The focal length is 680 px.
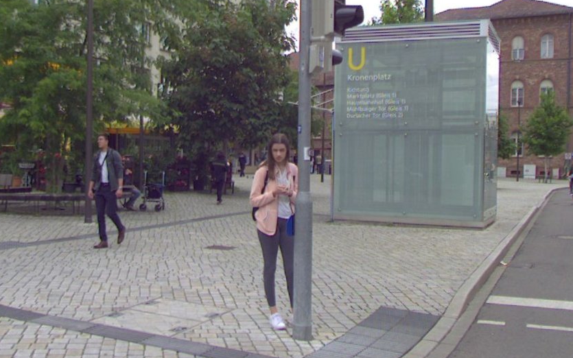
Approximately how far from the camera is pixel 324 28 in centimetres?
590

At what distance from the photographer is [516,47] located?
7997cm

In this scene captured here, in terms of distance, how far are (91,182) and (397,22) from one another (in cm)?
815

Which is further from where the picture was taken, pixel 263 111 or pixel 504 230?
pixel 263 111

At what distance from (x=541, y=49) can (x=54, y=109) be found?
67013 mm

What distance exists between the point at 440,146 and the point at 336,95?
2.63m

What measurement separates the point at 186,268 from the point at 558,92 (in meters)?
70.7

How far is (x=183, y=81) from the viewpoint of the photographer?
88.9ft

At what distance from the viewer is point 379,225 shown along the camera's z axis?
15.4 m

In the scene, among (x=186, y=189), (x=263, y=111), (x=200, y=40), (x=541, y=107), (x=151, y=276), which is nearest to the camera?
(x=151, y=276)

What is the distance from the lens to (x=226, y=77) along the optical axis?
24598 mm

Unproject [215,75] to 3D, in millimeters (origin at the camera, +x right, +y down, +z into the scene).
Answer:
(-2554, -3565, 24032)

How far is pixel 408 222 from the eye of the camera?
15668 mm

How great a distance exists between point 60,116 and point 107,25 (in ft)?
8.61

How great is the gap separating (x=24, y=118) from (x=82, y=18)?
2.55 meters

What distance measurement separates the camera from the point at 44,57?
1425 cm

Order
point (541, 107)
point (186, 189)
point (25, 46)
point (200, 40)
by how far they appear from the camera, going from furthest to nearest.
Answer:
point (541, 107) > point (186, 189) > point (200, 40) > point (25, 46)

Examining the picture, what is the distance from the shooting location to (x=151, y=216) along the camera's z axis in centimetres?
1576

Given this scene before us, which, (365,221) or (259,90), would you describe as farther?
(259,90)

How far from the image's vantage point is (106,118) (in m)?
17.2

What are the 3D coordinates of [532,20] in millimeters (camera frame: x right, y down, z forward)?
(25326, -15954, 73589)

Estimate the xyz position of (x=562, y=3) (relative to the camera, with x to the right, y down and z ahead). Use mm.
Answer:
(28237, -17520, 73423)

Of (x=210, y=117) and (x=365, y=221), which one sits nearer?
(x=365, y=221)
